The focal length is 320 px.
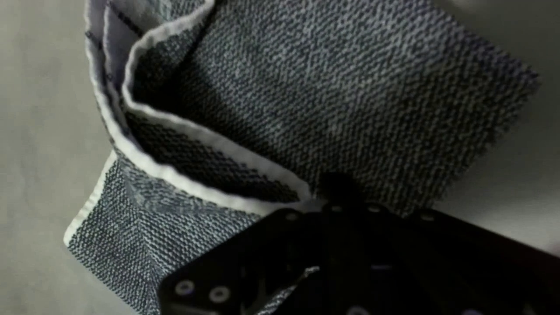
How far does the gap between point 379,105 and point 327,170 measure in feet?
0.13

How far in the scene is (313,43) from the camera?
0.522 feet

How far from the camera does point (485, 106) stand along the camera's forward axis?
0.453ft

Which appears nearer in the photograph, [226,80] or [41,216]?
[226,80]

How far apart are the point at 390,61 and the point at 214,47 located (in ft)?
0.31

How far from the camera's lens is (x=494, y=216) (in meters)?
0.15

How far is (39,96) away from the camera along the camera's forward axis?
28.0 cm

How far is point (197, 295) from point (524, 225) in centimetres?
14.4

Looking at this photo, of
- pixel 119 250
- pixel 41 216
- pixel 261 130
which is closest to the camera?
pixel 261 130

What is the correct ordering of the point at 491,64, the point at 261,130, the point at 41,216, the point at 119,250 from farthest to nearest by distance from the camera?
1. the point at 41,216
2. the point at 119,250
3. the point at 261,130
4. the point at 491,64

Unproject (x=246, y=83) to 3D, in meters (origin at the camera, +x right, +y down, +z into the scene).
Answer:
(-0.018, -0.041, 0.174)

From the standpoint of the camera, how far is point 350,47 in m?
0.15

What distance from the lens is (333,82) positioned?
0.16 metres

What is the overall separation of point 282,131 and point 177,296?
0.10m

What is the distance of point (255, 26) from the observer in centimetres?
16.8

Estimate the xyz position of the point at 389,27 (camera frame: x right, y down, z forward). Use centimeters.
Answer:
(5.0, -6.0, 14.6)

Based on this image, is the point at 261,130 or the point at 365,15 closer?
the point at 365,15

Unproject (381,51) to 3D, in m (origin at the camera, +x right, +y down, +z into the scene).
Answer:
(0.047, -0.050, 0.149)

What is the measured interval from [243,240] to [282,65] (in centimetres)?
9.7

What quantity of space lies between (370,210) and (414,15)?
3.48 inches

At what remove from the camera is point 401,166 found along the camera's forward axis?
0.15m

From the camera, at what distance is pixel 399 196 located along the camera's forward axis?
0.15m

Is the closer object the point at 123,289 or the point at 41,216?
the point at 123,289
